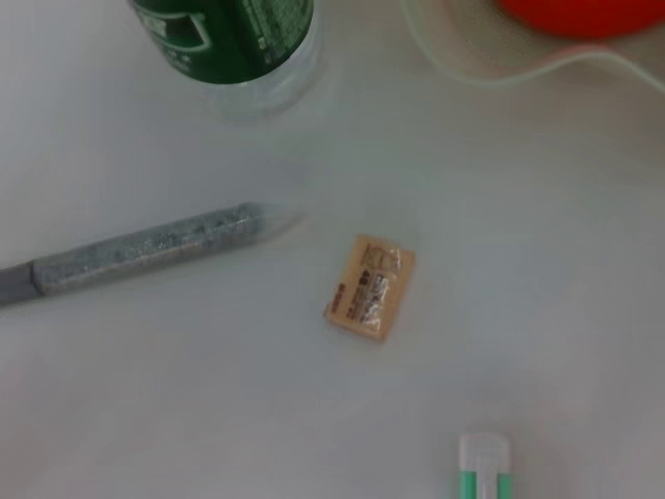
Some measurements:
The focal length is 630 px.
1. Check: the grey glitter glue stick @ (147, 251) nearer than 10 cm to camera? Yes or no?
no
2. The point at (40, 240): more than 60 cm from the lens or not? Yes or no?
no
3. What's the depth to the point at (324, 201), in centimetres? Reply in plain English.
From the viewpoint of this photo, the point at (324, 201) is 23.5 cm away.
4. how far between the grey glitter glue stick @ (147, 251) and the point at (316, 51)
In centimetres, please. Reply in plain English.
The vector from the grey glitter glue stick @ (147, 251) to the point at (316, 51) has a length of 9.7 cm.
5. I'd like the distance from the camera to the point at (566, 49). In centimetres, please. Reply in plain English.
The point at (566, 49) appears at a camera distance of 23.7 cm.
6. Say how far the point at (324, 201) is from the point at (40, 240). In centimetres, please. Reply in plain English.
The segment joining the point at (324, 201) and the point at (40, 240) has a length of 11.1 cm.
7. Find the distance between the point at (144, 423) and the camera. In centimetres, please. Reply in plain English.
From the lens, the point at (144, 423) is about 22.1 cm away.
8. How far is the point at (482, 283) from me, looking through this camera, in centimetres? Reply in plain English.
Relative to the camera, the point at (482, 283) sits at a depth of 22.0 cm.
